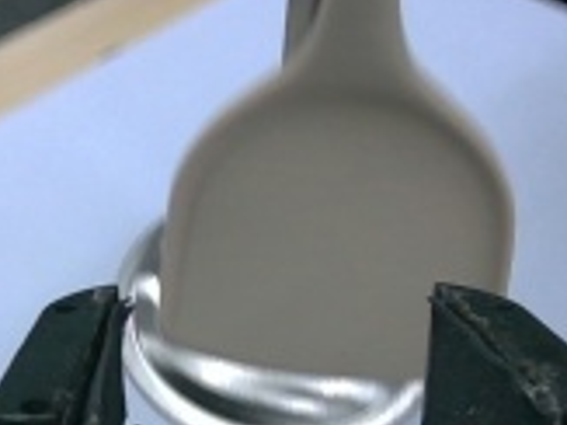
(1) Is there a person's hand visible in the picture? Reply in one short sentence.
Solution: No, there is no hand in view.
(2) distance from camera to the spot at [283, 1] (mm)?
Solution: 504 mm
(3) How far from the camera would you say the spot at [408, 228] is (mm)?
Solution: 202 mm
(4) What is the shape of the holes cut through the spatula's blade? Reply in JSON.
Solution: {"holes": null, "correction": "The spatula's blade is solid, with no holes visible."}
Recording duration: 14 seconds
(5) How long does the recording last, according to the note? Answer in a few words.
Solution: 14 seconds
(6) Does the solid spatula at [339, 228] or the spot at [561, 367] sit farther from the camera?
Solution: The solid spatula at [339, 228]
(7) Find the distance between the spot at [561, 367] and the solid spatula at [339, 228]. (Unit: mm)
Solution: 121 mm
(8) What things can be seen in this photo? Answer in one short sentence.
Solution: A grey-brown spatula, a shiny metal ring-shaped object, two dark gripper fingers, a pale surface and a light wooden strip are in view.
